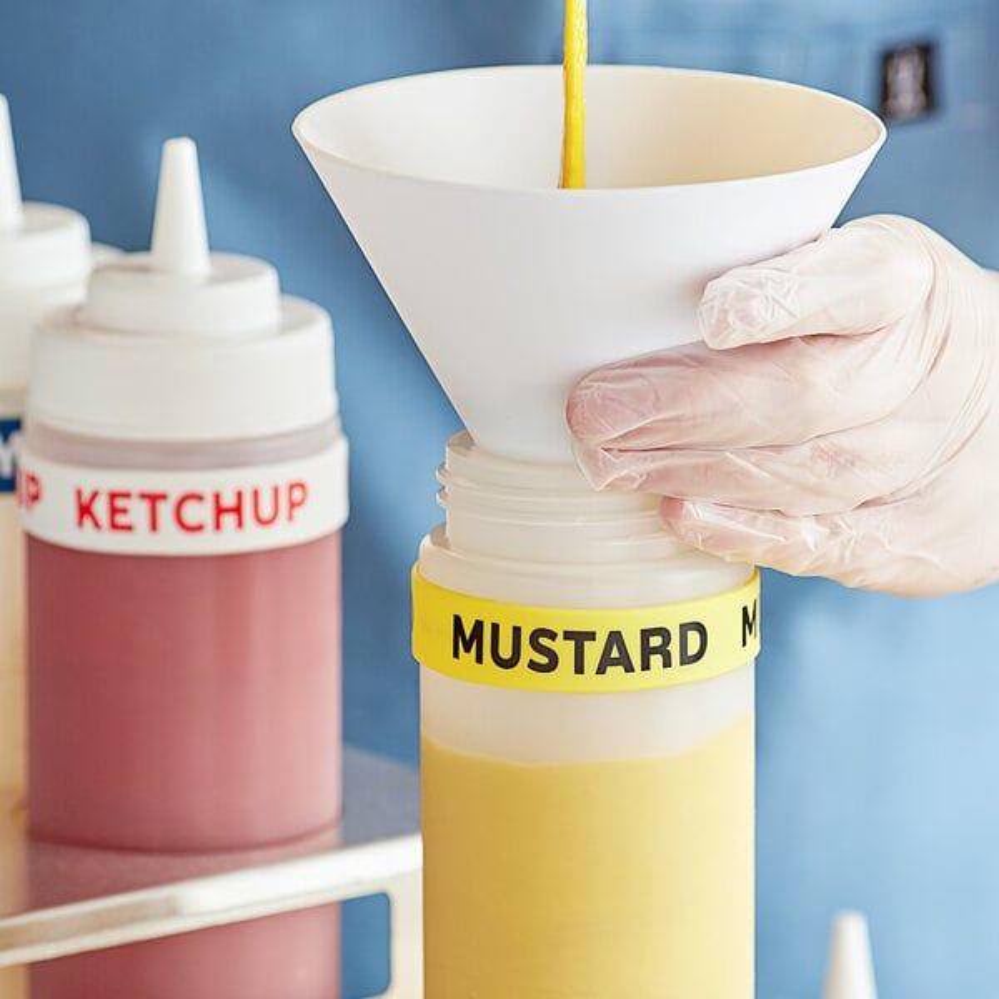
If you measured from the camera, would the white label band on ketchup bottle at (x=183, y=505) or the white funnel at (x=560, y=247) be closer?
The white funnel
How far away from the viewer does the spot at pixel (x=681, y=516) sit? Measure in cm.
65.1 cm
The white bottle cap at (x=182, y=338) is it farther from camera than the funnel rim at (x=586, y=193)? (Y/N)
Y
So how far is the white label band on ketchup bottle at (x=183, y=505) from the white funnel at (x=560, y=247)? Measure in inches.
6.3 in
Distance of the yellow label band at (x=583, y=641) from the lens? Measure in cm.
64.4 cm
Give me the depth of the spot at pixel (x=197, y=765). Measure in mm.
747 mm
